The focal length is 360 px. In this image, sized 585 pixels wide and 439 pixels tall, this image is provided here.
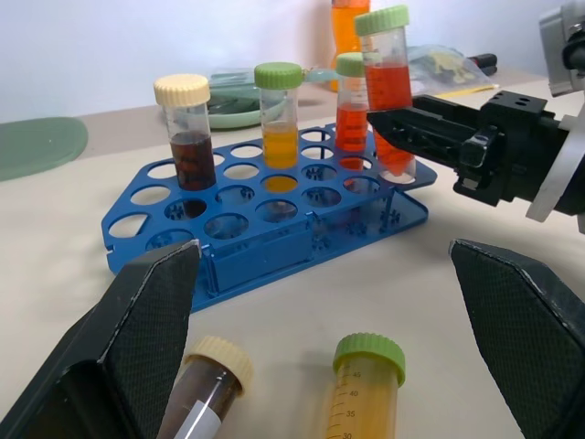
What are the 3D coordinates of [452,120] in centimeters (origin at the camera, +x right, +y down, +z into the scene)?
(10.6, -6.7, 24.1)

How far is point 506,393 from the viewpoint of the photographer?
77mm

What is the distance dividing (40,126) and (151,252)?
549 mm

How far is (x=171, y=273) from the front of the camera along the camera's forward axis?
8.3 cm

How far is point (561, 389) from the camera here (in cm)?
6.1

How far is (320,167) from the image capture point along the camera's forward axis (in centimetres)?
29.8

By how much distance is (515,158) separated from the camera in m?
0.20

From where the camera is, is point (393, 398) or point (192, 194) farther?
point (192, 194)

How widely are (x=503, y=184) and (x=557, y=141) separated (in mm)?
35

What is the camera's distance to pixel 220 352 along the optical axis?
157mm

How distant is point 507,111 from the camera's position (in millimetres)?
196

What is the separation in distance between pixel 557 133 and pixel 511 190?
40 millimetres

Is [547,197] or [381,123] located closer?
[547,197]

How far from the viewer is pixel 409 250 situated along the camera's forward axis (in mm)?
272

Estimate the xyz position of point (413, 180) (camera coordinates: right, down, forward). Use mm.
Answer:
(89, -29, 269)

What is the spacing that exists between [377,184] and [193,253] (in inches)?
7.72

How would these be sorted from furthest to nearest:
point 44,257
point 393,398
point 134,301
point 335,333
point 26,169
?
point 26,169
point 44,257
point 335,333
point 393,398
point 134,301

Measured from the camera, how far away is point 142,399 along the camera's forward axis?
6.6 cm

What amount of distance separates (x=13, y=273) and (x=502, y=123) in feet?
1.09

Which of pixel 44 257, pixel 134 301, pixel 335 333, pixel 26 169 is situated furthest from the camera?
pixel 26 169

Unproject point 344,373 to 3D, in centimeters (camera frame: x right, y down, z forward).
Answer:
(2.3, 6.9, 16.3)

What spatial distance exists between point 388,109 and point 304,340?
0.16m

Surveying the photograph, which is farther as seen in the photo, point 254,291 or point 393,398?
point 254,291
